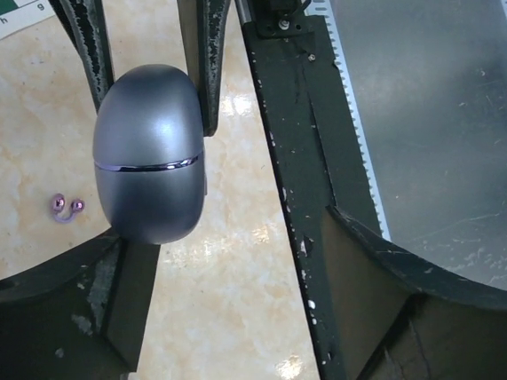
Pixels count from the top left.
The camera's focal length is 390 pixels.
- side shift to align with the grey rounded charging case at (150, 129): left: 20 mm
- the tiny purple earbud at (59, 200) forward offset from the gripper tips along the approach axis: 122 mm
